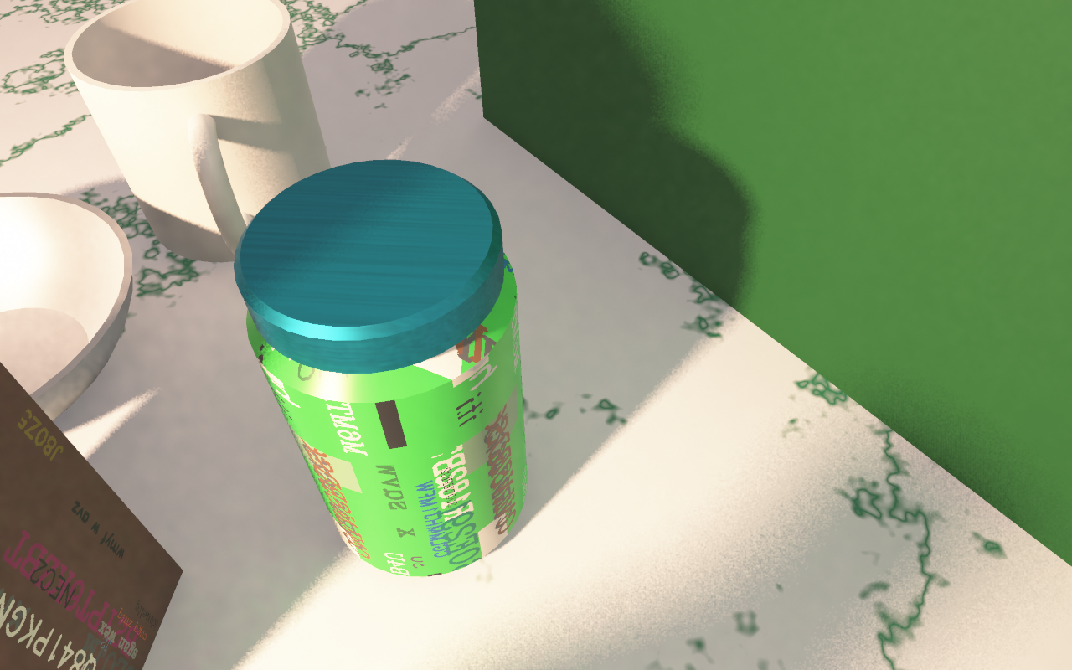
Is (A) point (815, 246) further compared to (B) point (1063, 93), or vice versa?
(A) point (815, 246)

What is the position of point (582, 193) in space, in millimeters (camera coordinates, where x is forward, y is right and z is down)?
(369, 23, -70)

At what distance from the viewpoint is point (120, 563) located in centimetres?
21.0

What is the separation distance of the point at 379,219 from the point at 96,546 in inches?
4.62

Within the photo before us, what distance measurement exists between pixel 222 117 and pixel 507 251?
129 mm

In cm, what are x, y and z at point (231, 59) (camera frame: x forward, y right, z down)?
(35.8, -14.5, -13.1)

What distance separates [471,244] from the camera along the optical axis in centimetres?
17.0

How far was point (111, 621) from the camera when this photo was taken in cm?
20.8

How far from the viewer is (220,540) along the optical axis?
9.89 inches

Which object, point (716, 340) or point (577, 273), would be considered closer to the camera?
point (716, 340)

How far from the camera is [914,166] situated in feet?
0.713

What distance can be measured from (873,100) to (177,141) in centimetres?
24.9

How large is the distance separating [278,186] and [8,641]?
0.206 meters

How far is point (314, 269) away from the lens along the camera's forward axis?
16.6 cm

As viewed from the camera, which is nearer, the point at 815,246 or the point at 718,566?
the point at 718,566

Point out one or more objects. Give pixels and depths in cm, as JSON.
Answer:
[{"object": "jar", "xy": [394, 357], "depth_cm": 16.0}]

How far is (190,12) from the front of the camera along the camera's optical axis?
340mm

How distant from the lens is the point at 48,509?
7.11 inches
